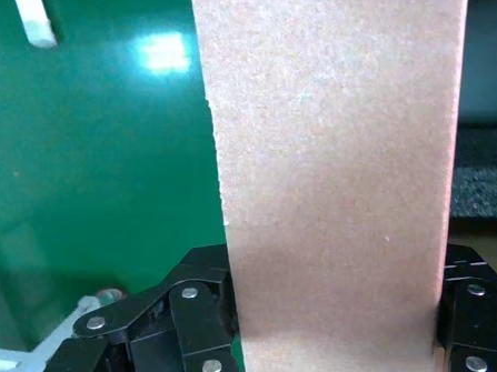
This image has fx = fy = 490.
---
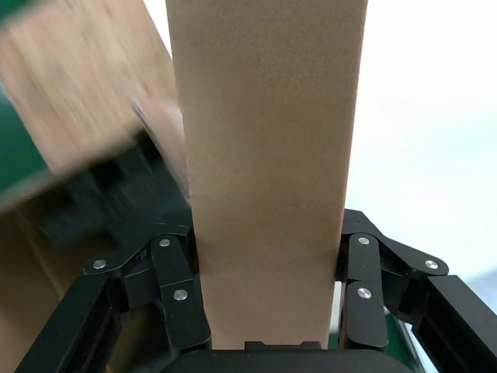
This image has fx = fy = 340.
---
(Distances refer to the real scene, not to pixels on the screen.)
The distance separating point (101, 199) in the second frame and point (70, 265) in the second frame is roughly 0.129 metres.
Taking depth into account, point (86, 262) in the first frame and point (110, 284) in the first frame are 0.092 metres apart.
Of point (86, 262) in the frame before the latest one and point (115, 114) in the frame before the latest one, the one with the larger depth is point (86, 262) in the frame before the latest one.
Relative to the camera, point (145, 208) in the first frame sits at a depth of 1.193 metres.
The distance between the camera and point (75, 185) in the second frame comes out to 0.500 metres.
